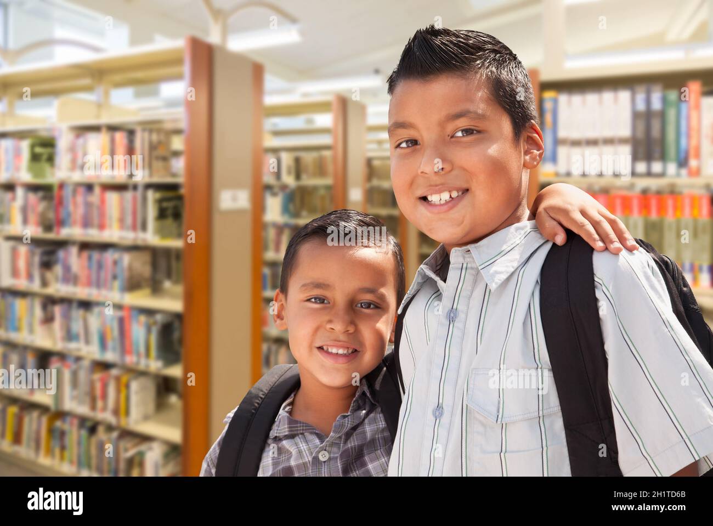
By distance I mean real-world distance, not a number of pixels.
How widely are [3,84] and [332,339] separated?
4.64 meters

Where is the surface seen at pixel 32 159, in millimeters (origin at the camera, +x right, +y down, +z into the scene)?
(-2137, -679, 3410)

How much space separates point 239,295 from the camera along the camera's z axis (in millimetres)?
2748

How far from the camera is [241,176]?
8.92ft

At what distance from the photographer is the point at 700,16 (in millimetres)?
6586

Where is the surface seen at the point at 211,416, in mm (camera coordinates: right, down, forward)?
(-730, 773, 2613)

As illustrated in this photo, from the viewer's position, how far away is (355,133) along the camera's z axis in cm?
412

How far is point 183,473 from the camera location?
263 cm

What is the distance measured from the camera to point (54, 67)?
10.3ft

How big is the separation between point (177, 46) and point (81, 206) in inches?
46.1

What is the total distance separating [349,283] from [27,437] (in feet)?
11.7

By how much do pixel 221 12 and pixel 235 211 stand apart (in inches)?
49.2

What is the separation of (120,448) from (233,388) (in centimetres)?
78

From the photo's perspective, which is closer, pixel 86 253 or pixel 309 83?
pixel 86 253

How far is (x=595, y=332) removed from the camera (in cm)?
54

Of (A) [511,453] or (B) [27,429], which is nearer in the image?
(A) [511,453]

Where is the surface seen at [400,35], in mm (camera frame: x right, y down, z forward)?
(656, -3415, 7785)

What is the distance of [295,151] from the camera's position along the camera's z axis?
15.2 ft

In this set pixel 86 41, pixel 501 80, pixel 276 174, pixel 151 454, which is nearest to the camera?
pixel 501 80

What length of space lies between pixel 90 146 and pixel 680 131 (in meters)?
3.03

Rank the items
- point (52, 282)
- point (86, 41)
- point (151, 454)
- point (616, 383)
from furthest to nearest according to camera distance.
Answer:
point (86, 41) > point (52, 282) > point (151, 454) > point (616, 383)

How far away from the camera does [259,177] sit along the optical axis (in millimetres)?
2863

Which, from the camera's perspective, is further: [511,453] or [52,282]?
[52,282]
